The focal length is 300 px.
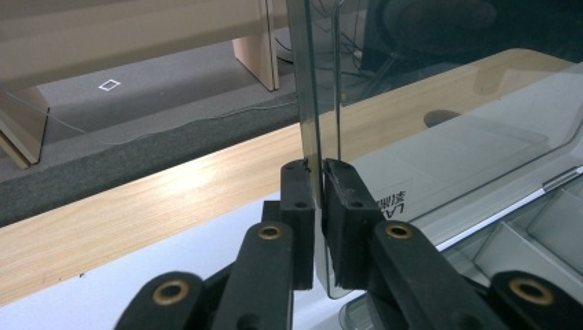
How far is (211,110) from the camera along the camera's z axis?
62.73 inches

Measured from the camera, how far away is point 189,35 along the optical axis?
132.8 centimetres

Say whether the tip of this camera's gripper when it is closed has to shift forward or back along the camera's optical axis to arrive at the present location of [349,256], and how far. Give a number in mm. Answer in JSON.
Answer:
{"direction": "back", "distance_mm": 32}

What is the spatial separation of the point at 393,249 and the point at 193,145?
1.404 metres

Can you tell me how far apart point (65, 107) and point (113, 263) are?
1915 millimetres

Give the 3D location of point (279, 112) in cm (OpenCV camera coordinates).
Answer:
(-6.0, -27.7, 154.9)

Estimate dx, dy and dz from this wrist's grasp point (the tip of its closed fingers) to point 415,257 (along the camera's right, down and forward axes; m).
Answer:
(0.016, 0.012, -0.052)

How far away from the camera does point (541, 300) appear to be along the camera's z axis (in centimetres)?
5.1

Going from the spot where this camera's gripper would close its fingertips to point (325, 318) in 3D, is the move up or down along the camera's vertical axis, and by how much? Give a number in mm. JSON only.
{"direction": "down", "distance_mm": 78}

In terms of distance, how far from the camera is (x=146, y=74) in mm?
1951

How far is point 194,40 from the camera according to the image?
4.446 feet

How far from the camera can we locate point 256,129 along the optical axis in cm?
144.4

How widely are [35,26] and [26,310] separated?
51.42 inches

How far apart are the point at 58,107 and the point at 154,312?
2103 mm

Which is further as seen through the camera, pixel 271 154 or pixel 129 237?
pixel 271 154

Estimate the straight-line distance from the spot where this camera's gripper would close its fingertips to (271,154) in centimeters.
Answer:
19.2

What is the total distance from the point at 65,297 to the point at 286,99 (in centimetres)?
152.4

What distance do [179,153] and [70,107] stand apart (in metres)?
0.854

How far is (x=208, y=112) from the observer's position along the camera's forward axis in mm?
1587

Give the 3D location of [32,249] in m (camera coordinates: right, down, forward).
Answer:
(-0.204, 0.066, 0.233)

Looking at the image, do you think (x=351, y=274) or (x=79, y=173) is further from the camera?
(x=79, y=173)

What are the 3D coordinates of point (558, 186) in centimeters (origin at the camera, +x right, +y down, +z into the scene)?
(15.8, 1.2, 17.5)

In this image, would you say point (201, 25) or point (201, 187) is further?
point (201, 25)

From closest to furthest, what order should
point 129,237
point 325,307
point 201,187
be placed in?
point 325,307 < point 129,237 < point 201,187

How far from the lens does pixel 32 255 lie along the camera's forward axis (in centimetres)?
22.9

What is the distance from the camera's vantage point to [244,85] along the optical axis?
70.20 inches

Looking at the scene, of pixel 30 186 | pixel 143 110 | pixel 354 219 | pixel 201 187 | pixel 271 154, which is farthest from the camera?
pixel 143 110
